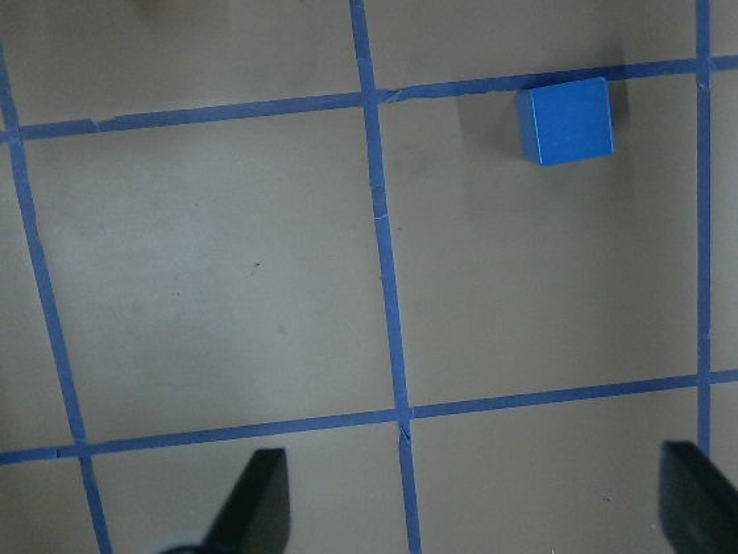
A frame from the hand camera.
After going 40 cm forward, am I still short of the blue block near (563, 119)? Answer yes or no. No
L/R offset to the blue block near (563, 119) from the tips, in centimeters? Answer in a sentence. In the left-right direction, the blue block near (563, 119) is displaced from the claw by 7.3 cm to the right.
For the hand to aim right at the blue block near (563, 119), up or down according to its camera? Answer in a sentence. In the wrist camera image, pointing straight at the blue block near (563, 119) requires the gripper to move up.
